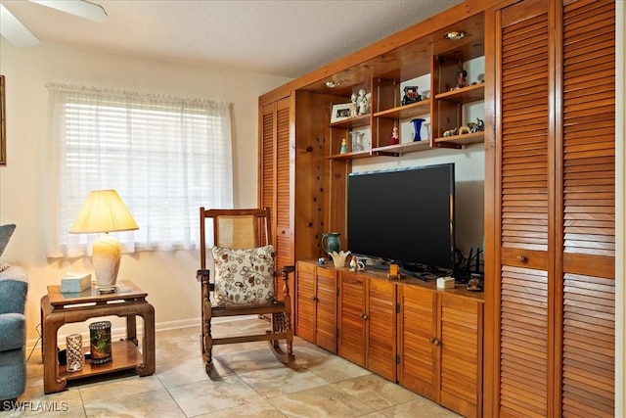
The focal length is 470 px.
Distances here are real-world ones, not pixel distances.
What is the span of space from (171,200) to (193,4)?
1744 mm

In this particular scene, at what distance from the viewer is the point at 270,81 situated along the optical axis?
15.1ft

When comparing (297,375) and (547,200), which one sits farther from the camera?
(297,375)

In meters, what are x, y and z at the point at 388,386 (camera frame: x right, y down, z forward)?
(0.46, 1.07, 2.83)

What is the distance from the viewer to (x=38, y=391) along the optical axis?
2.76m

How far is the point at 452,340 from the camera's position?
2.49 metres

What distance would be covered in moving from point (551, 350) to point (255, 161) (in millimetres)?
3202

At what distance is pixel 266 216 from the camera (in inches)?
145

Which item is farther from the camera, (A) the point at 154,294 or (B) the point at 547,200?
(A) the point at 154,294

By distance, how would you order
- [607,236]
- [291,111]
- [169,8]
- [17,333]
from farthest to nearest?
1. [291,111]
2. [169,8]
3. [17,333]
4. [607,236]

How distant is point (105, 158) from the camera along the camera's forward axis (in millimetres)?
3820

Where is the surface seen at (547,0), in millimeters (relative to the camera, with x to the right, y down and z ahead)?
(1020, -907, 2033)

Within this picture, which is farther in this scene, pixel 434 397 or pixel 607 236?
pixel 434 397

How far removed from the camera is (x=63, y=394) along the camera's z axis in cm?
270

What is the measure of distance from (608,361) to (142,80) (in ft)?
12.5

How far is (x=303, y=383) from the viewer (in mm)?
2871

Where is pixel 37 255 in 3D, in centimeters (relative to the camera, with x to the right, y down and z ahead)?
(-214, 36, 363)

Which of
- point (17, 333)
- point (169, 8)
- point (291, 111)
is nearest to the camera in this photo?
point (17, 333)

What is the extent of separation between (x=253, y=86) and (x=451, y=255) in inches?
106

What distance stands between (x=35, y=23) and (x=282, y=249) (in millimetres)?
2510

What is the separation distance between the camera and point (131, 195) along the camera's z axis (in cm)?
390

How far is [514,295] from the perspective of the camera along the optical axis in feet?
7.16

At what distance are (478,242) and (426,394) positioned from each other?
0.99 meters
